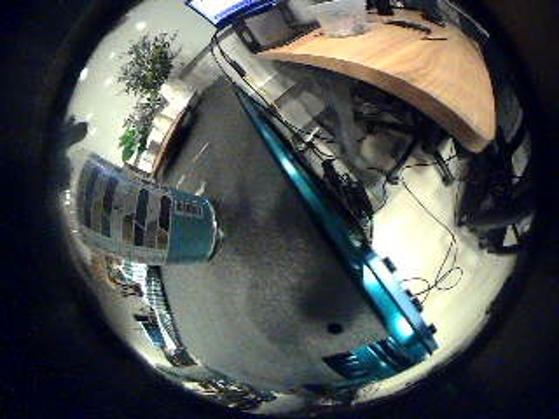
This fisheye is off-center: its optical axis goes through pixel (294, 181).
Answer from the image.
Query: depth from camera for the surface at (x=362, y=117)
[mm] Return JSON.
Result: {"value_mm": 893}
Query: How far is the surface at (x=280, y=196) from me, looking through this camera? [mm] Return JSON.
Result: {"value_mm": 88}
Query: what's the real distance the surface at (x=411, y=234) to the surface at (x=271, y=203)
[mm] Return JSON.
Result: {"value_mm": 936}
